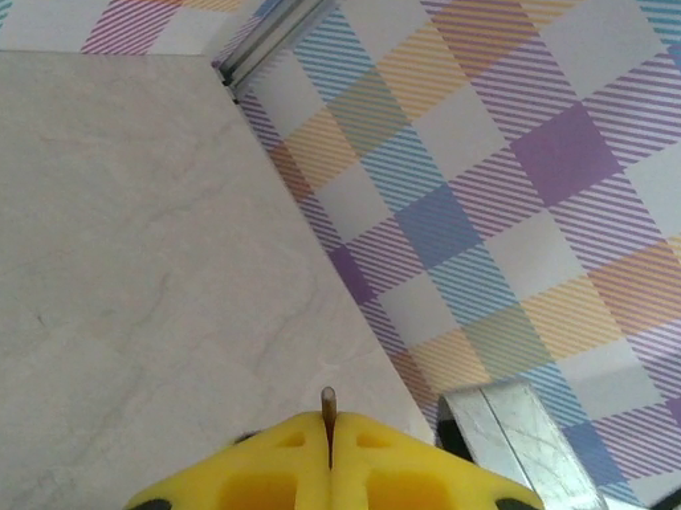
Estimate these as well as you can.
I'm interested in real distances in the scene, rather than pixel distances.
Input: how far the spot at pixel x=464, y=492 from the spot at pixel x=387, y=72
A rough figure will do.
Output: The real-world distance between the spot at pixel x=464, y=492 and the spot at pixel x=387, y=72 is approximately 648 mm.
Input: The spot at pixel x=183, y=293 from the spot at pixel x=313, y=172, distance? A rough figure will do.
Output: The distance separating the spot at pixel x=183, y=293 and the spot at pixel x=313, y=172 is roughly 322 mm.
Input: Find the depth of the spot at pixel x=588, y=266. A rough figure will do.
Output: The camera depth at the spot at pixel x=588, y=266 is 612 mm.
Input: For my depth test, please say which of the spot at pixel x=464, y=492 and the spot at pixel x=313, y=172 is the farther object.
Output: Measured from the camera, the farther of the spot at pixel x=464, y=492 and the spot at pixel x=313, y=172 is the spot at pixel x=313, y=172.
